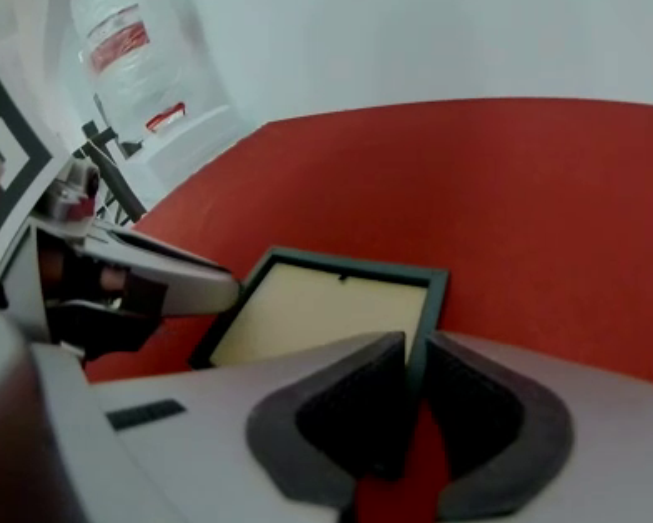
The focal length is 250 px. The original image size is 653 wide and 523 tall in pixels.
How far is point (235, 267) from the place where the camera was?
25.7cm

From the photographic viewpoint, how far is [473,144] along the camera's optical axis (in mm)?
241

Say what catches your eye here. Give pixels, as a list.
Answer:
- clear water bottle (132, 52)

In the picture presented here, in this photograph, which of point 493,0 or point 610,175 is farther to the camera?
point 493,0

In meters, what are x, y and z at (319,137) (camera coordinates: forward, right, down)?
(0.430, -0.023, -0.221)

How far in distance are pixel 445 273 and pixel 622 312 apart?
0.374ft

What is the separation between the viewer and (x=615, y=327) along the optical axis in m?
0.08

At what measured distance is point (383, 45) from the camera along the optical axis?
0.36 m

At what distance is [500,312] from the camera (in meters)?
0.12

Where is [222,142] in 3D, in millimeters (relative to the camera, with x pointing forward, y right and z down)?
(639, -293, -300)

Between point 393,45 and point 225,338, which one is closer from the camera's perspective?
point 225,338

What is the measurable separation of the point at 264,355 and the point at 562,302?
19.2 cm

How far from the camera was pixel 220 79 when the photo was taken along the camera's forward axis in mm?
646

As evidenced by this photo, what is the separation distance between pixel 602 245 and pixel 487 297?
0.10 m

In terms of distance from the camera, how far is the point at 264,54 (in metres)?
0.51

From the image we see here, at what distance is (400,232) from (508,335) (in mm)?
115

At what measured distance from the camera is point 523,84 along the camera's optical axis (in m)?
0.27
